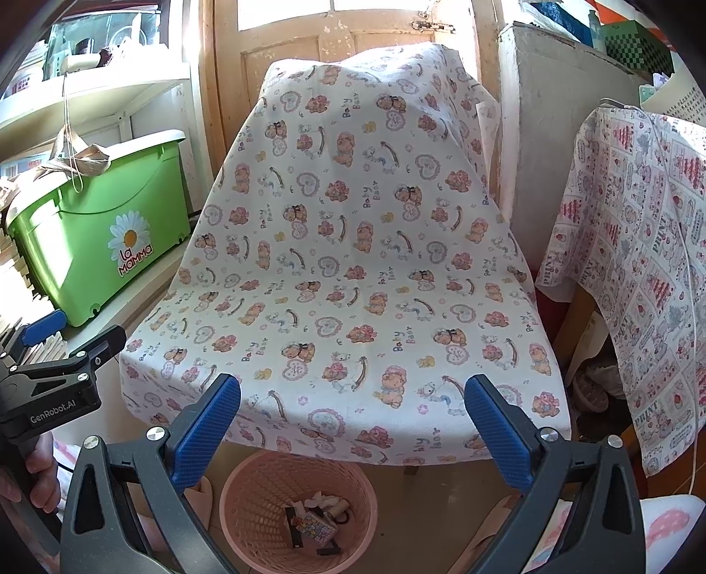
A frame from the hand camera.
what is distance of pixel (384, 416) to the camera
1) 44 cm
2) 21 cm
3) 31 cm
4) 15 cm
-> 2
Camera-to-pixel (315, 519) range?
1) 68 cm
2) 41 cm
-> 2
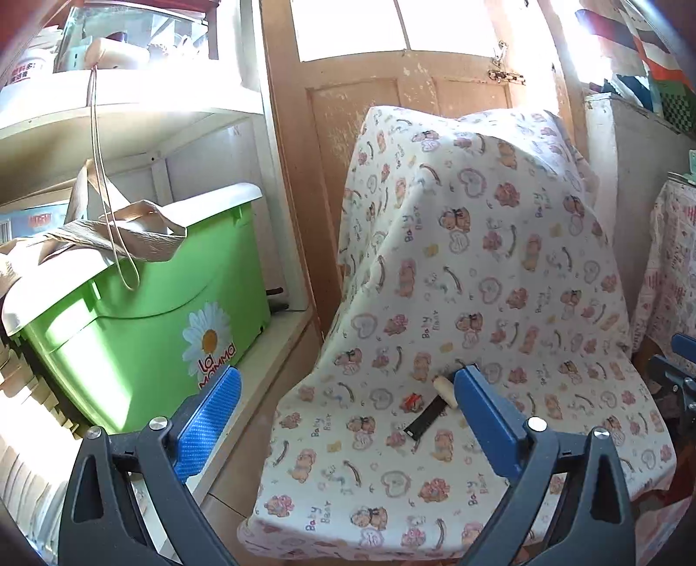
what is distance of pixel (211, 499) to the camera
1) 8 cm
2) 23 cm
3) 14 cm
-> 2
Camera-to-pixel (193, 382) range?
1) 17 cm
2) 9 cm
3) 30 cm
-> 3
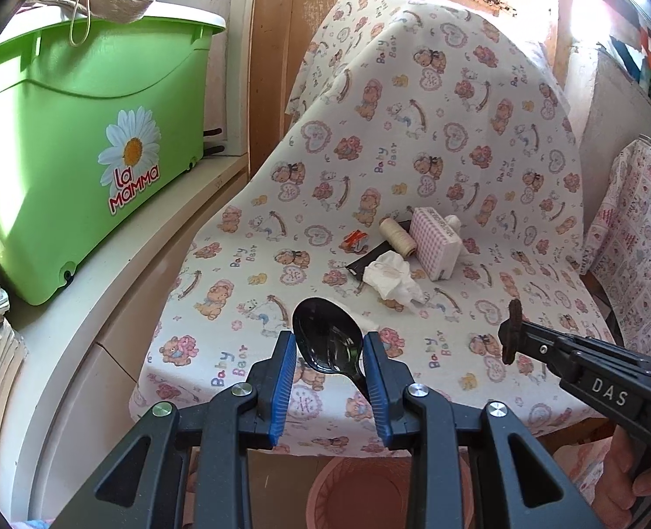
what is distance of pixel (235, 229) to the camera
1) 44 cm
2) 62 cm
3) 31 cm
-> 3
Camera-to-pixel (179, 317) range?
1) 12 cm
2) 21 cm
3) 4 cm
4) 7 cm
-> 2
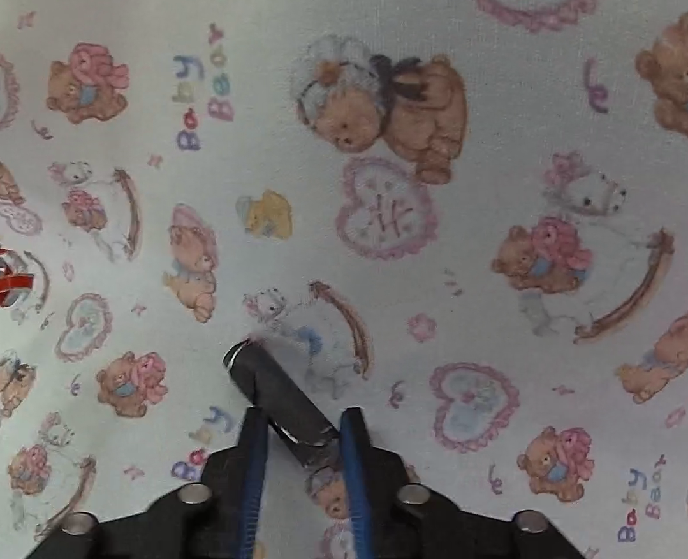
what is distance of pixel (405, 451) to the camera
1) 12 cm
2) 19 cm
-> 1
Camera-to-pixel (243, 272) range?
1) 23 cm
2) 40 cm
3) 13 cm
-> 3
